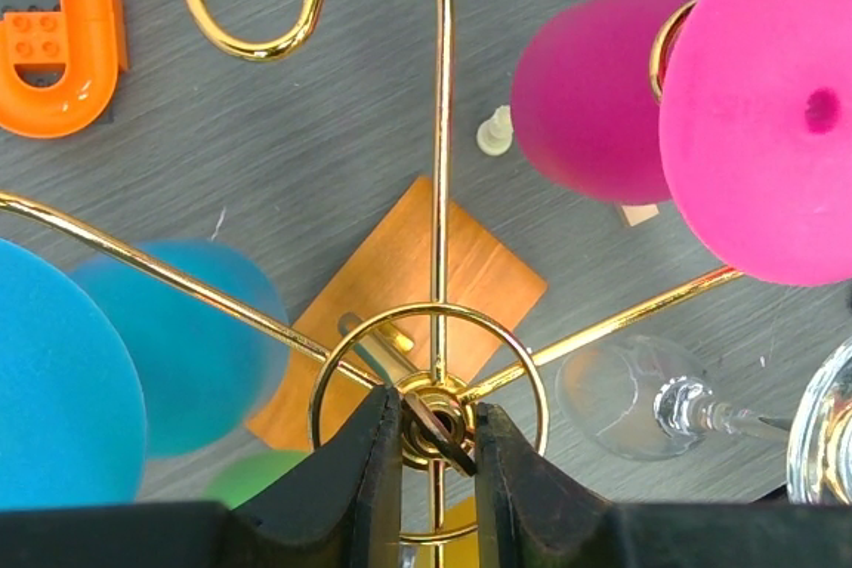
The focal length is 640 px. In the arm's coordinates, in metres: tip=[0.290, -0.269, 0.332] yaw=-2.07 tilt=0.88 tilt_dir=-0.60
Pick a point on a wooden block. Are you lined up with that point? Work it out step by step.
Wooden block: at (379, 280)
Spot straight below the gripper: (440, 409)
Gap right in the picture ≈ -0.014 m
Gap up in the picture ≈ 0.055 m
Picture right, in the arm's axes = (cos(yaw), sin(yaw)) = (cos(-2.07), sin(-2.07)) = (-0.479, -0.878)
Picture up, in the arm's axes = (-sin(yaw), cos(yaw)) = (0.878, -0.479)
Move = gap right × picture right + gap up × picture up = -0.014 × (-0.479, -0.878) + 0.055 × (0.878, -0.479) = (0.055, -0.014) m
Target = tip + move = (0.290, -0.269) + (0.055, -0.014) = (0.345, -0.283) m
Distance to move = √(0.055² + (-0.014)²) = 0.057 m
Lined up (within 0.02 m)? 0.057 ≥ 0.02, so no
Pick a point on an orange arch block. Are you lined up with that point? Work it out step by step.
Orange arch block: at (70, 39)
Spot straight below the gripper: (440, 409)
Gap right in the picture ≈ -0.214 m
Gap up in the picture ≈ 0.209 m
Picture right, in the arm's axes = (cos(yaw), sin(yaw)) = (cos(-2.07), sin(-2.07)) = (-0.479, -0.878)
Picture up, in the arm's axes = (-sin(yaw), cos(yaw)) = (0.878, -0.479)
Move = gap right × picture right + gap up × picture up = -0.214 × (-0.479, -0.878) + 0.209 × (0.878, -0.479) = (0.286, 0.088) m
Target = tip + move = (0.290, -0.269) + (0.286, 0.088) = (0.576, -0.181) m
Distance to move = √(0.286² + 0.088²) = 0.299 m
Lined up (within 0.02 m)? 0.299 ≥ 0.02, so no
